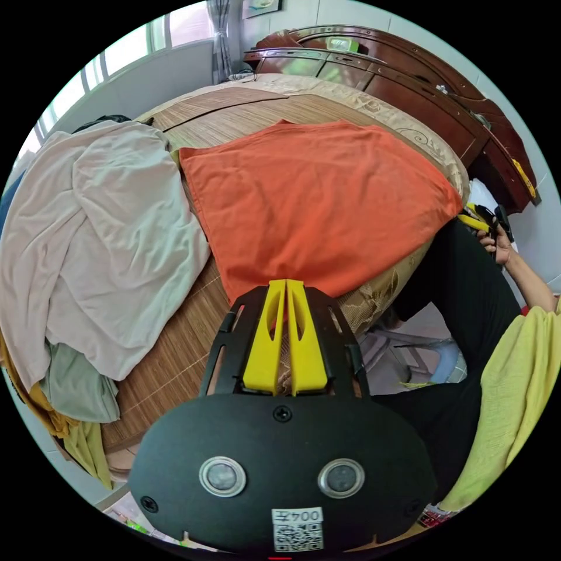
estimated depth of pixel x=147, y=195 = 182 mm
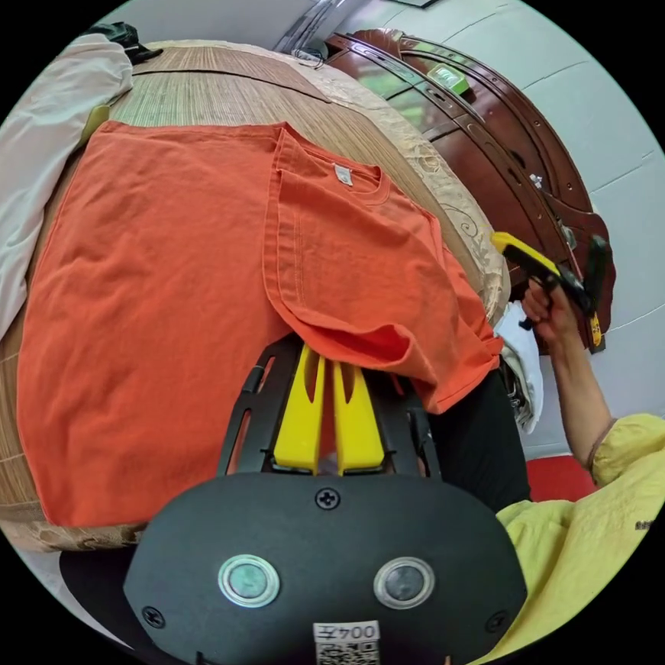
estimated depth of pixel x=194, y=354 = 121 mm
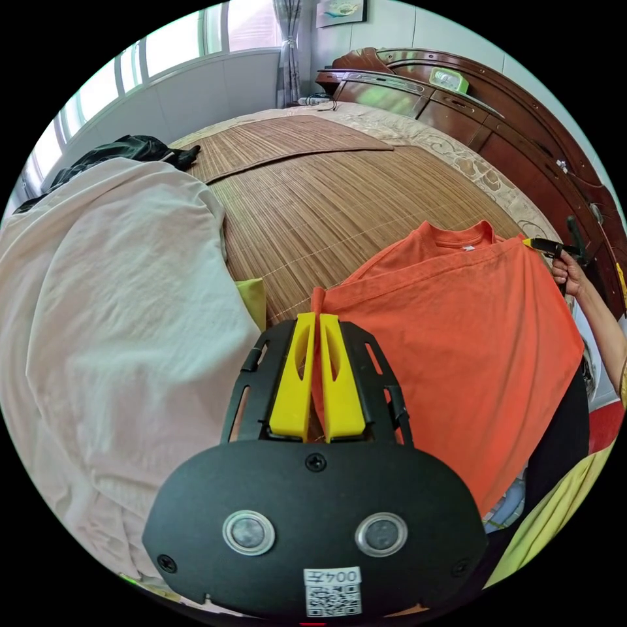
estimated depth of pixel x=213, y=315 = 141 mm
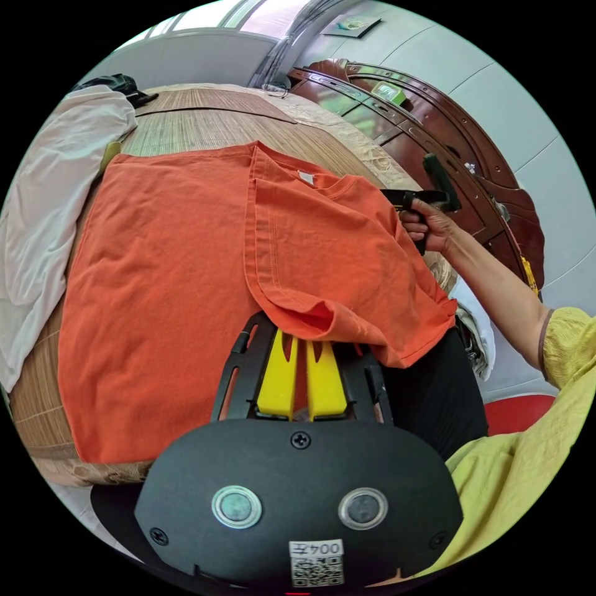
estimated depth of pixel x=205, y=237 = 164 mm
